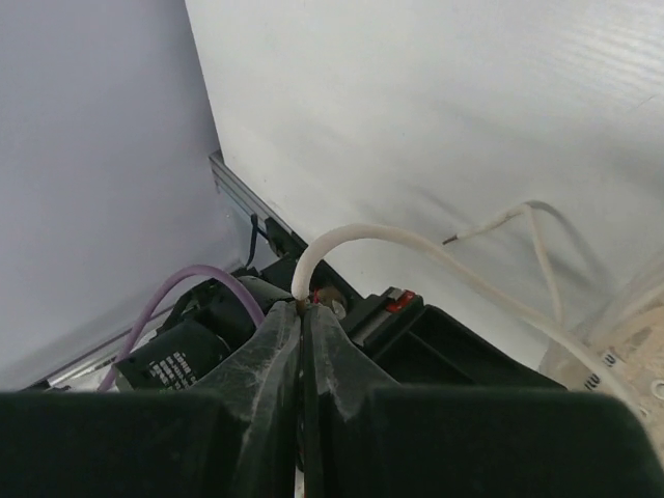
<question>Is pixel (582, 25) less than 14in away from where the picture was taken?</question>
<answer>Yes</answer>
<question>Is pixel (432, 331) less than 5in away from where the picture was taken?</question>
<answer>No</answer>
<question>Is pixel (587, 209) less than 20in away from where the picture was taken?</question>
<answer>Yes</answer>
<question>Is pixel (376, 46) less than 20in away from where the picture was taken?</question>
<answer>Yes</answer>
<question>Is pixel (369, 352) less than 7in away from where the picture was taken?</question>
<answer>No</answer>
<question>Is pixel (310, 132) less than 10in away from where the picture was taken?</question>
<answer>No</answer>
